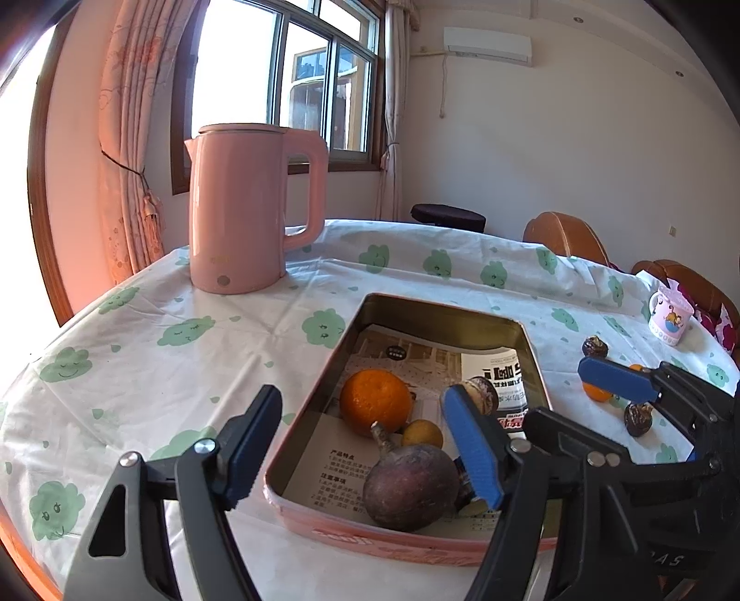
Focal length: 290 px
**Question:** i need the depth for pixel (233, 95)
[m] Leave out the unit.
**Answer:** 0.884

**Question:** how far away is pixel (321, 377) from the camera in this shot
[m] Leave out the unit.
**Answer:** 0.159

**Question:** How far from the camera would you say pixel (572, 387) is in m? Leave out the unit.
**Answer:** 0.218

